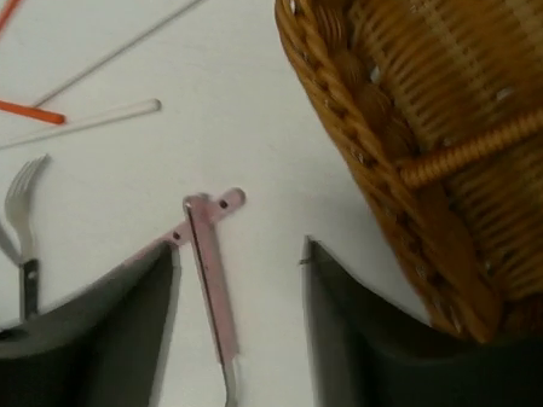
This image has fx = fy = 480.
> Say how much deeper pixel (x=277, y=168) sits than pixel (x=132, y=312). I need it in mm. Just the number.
181
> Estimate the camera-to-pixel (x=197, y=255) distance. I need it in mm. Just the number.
323
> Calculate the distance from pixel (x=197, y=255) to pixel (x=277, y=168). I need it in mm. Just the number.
90
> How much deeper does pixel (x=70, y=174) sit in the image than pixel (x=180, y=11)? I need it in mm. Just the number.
84
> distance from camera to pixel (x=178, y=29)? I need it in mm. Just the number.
283
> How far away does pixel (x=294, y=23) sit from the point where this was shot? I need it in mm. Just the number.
185
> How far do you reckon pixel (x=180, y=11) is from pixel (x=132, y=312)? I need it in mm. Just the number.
229
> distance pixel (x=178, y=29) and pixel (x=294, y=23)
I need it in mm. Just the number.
122
